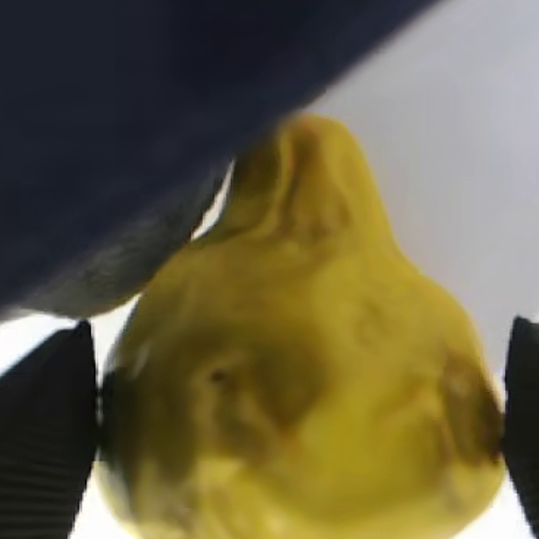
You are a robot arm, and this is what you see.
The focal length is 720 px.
(1) relative position of the pear at <303, 456> wrt fingertips in gripper coords
(Unit: millimeters)
Solution: 0 millimeters to the right, 1 millimeter down, 18 millimeters back
